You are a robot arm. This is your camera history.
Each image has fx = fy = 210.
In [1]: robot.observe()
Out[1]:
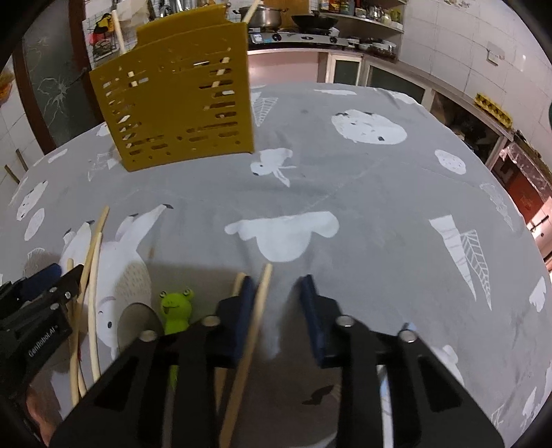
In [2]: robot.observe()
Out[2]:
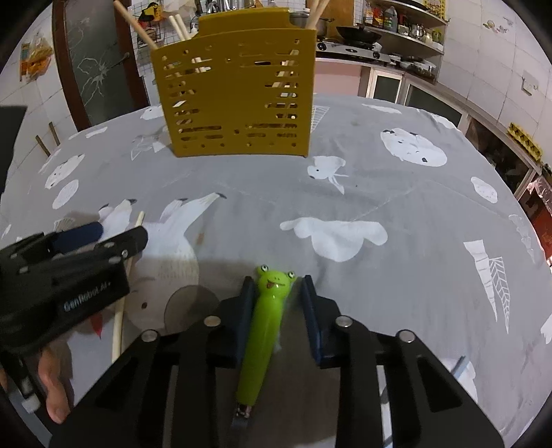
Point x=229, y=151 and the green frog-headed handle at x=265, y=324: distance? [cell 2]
17.8 cm.
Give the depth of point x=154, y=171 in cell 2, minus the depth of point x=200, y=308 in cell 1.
8.8 cm.
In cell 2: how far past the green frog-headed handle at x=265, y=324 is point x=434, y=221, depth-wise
5.4 cm.
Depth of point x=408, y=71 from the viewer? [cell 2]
103.7 cm.
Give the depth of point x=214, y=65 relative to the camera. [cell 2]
14.1 cm.
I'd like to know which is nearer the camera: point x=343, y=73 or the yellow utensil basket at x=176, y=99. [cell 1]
The yellow utensil basket at x=176, y=99.
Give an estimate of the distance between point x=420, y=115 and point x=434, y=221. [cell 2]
31.6 cm.
